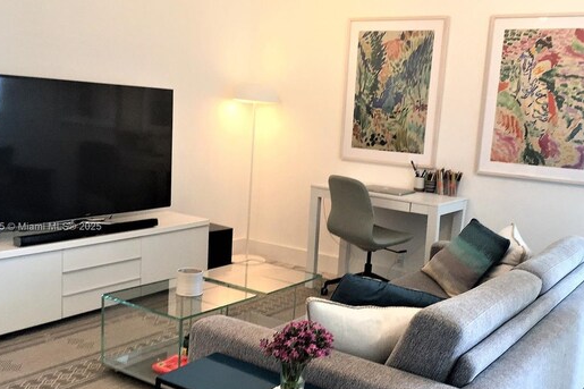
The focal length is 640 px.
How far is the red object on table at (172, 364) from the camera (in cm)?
301.4
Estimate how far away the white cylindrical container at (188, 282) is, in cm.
316.4
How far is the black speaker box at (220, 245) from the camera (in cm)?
483.6
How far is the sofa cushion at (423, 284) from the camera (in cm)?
334.6
